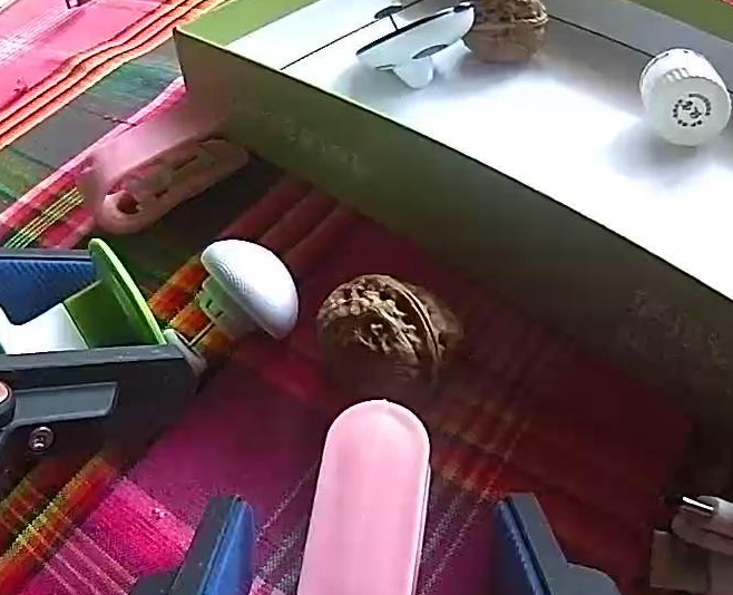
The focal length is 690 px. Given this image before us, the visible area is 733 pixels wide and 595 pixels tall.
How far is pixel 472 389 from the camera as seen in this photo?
0.146 meters

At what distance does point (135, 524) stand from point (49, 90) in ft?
0.652

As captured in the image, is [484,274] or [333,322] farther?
[484,274]

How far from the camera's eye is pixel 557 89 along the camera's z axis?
224mm

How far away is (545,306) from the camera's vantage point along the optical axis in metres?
0.152

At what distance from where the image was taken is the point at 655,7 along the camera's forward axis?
22.5 cm

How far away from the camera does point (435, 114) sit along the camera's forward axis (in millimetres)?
216

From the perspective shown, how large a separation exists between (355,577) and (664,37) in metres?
0.225

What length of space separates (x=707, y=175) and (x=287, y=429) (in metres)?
0.148

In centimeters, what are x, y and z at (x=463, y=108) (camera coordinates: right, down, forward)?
(3.2, -6.2, 21.7)

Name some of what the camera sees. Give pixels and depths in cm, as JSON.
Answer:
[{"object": "walnut", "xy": [389, 325], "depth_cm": 12.9}, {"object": "green box", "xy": [484, 231], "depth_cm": 15.1}, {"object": "pink oblong case", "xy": [361, 543], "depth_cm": 10.1}]

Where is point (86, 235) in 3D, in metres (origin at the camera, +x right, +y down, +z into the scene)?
(-0.081, -0.019, 0.187)

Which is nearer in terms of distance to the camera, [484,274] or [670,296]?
[670,296]

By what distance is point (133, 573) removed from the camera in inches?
4.76

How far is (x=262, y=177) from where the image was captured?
198 mm

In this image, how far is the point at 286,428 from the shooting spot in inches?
5.61

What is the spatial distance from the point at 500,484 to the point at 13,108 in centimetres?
23.6

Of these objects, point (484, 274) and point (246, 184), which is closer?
point (484, 274)
